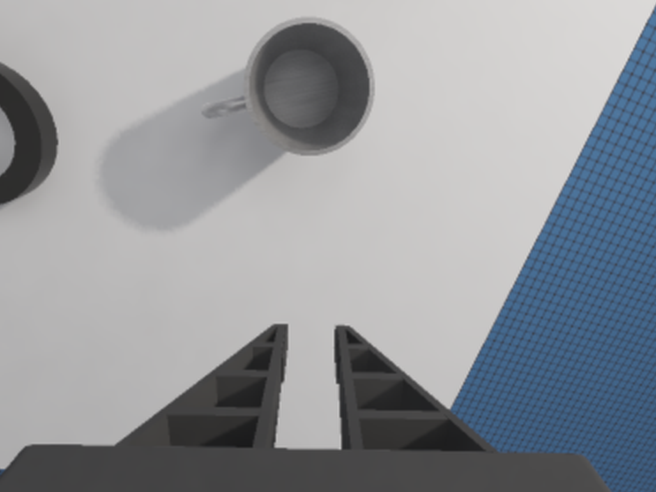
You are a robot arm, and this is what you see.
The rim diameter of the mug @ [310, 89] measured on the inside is 7.3cm.
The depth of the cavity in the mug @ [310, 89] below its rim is 9.3cm.
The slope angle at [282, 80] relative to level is 0 degrees.
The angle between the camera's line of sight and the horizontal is 68 degrees.
